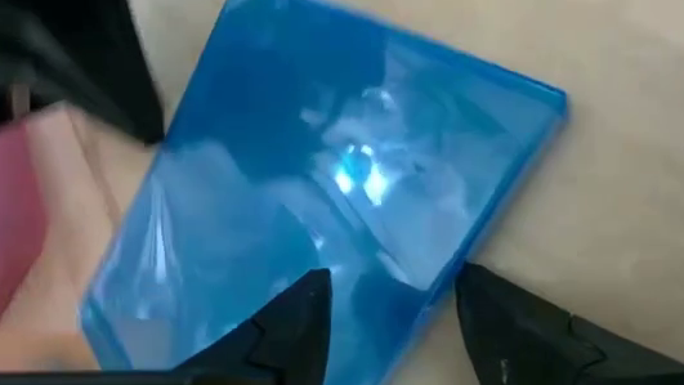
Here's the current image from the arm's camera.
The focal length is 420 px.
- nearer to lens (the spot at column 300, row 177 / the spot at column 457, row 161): The spot at column 457, row 161
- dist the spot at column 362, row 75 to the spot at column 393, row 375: 7 centimeters
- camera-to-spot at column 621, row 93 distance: 7 centimeters
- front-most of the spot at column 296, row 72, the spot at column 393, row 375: The spot at column 393, row 375
